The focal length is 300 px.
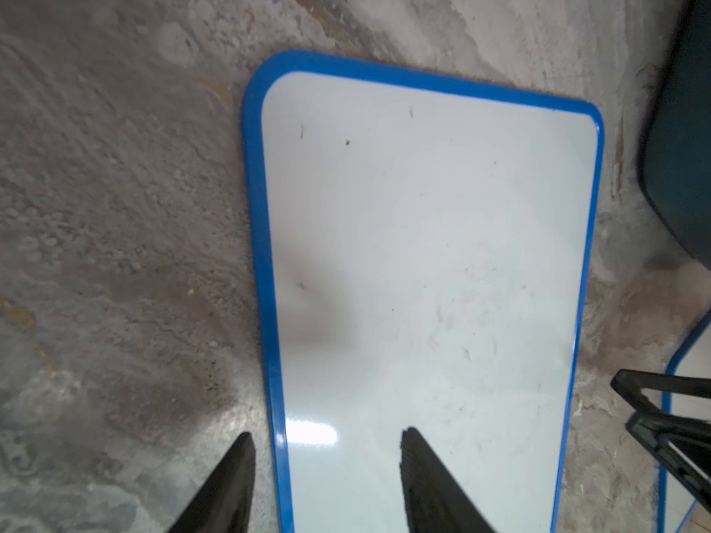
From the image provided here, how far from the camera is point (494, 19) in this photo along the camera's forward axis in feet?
0.467

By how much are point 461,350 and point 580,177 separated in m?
0.126

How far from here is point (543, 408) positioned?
0.706 ft

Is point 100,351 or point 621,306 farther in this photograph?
point 621,306

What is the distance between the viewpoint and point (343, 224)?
4.57 inches

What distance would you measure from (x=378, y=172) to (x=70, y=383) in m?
0.120

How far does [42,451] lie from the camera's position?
76 mm

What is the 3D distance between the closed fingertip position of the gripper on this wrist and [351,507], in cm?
7.1

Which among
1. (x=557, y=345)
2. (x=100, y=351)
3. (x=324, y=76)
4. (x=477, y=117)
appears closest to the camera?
(x=100, y=351)

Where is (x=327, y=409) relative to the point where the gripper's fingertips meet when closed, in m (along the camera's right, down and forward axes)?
(-0.003, 0.004, 0.030)

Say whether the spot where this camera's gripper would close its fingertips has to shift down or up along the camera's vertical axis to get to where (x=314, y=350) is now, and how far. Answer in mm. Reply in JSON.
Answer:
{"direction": "up", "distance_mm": 21}

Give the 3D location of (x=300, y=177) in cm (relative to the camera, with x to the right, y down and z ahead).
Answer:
(-2.0, -2.9, 10.5)

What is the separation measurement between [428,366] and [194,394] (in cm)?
10.6

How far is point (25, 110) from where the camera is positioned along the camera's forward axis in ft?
0.220

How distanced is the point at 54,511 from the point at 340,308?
10.7cm

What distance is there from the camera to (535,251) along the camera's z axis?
183 mm

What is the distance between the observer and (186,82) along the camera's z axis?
0.084 metres

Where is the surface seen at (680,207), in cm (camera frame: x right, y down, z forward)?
(22.1, -3.8, 22.8)

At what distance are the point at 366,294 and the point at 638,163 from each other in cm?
23.2

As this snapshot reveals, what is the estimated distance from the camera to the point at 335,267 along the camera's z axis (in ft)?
0.383

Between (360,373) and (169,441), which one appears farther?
(360,373)

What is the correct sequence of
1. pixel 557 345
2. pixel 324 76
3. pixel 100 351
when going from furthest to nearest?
pixel 557 345, pixel 324 76, pixel 100 351

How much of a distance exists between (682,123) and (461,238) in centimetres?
16.5

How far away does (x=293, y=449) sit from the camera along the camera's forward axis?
0.388 feet

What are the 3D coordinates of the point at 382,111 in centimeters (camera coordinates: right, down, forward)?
(1.0, -5.6, 11.8)

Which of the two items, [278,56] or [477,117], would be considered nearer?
[278,56]

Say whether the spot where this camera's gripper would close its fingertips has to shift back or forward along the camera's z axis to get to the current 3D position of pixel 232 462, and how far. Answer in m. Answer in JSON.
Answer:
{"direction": "back", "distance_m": 0.019}
